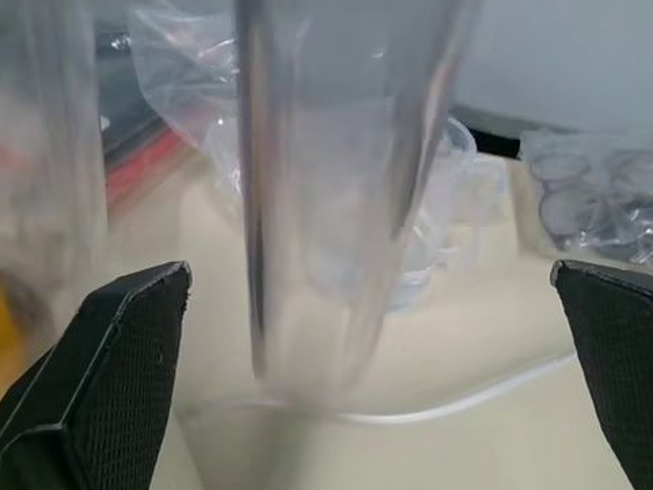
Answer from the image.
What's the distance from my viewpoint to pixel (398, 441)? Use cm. 26.8 cm.
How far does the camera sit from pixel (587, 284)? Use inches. 3.7 in.
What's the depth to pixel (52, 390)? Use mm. 59 mm.
